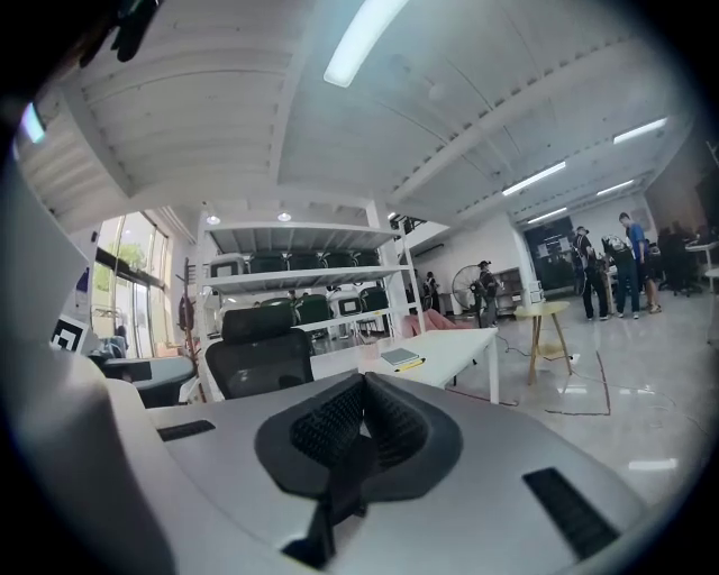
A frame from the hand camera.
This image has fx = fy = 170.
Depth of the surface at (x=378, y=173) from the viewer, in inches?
Around 92.3 inches.
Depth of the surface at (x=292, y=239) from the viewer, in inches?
Around 67.2 inches.
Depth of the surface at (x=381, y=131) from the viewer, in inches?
Around 62.8 inches.
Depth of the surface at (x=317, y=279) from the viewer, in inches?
Around 68.1 inches.
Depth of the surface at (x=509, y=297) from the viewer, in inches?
Around 161.6 inches.
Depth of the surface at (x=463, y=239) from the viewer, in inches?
Around 198.2 inches.
